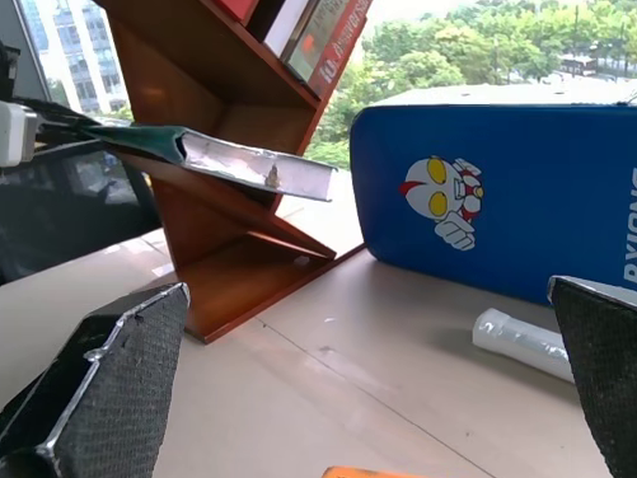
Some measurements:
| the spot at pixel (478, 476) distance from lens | 28 centimetres. |
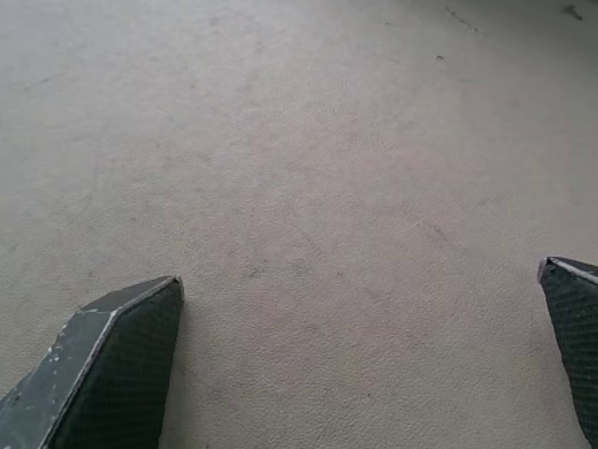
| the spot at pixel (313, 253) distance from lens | 11 centimetres. |
